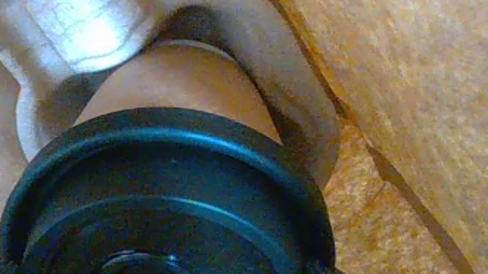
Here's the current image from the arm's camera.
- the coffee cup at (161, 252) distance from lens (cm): 12.6
